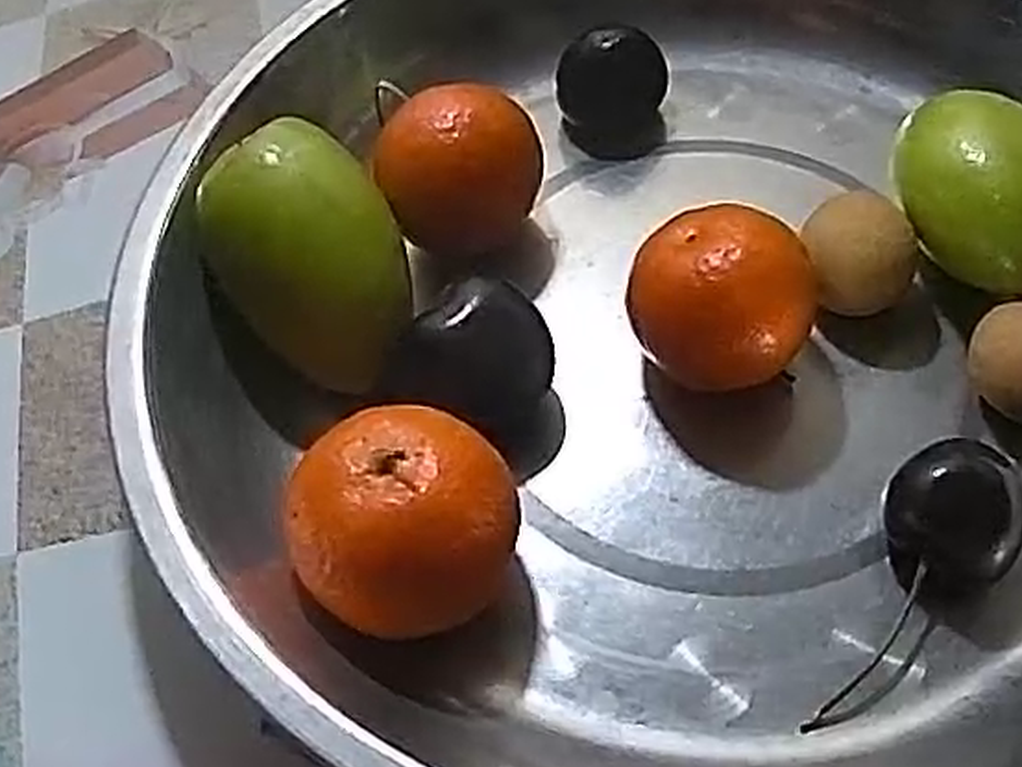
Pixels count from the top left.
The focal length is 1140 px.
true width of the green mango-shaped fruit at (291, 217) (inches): 2.0
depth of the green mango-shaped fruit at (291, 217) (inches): 8.2
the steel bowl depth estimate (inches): 7.7
